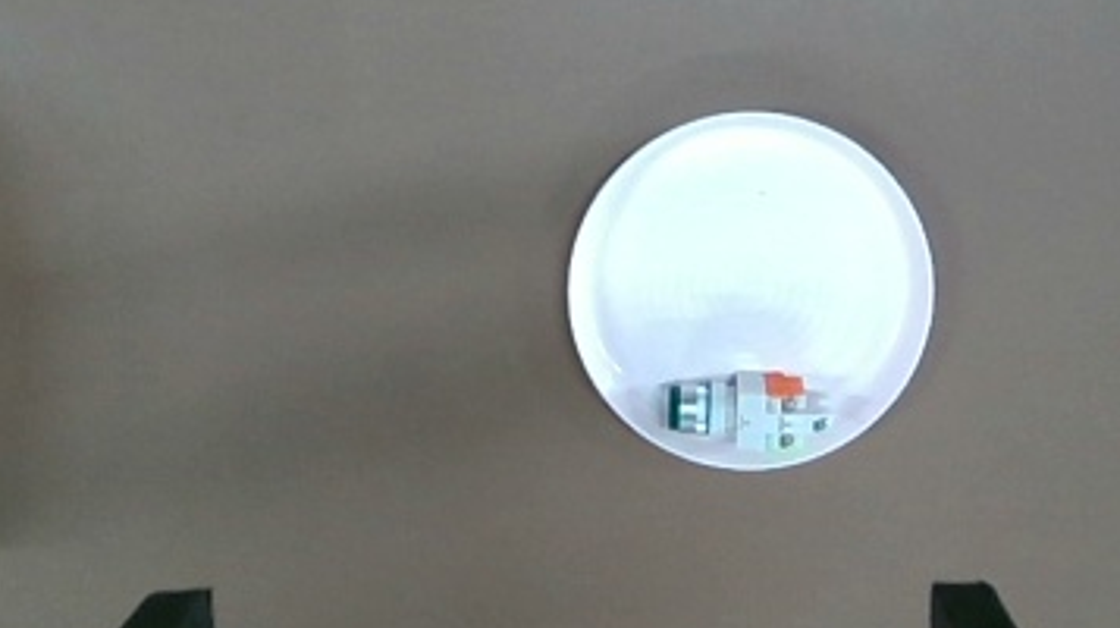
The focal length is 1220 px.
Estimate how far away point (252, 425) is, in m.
0.65
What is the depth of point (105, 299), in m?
0.64
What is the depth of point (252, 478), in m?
0.65
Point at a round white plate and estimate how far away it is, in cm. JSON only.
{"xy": [748, 243], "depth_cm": 62.5}
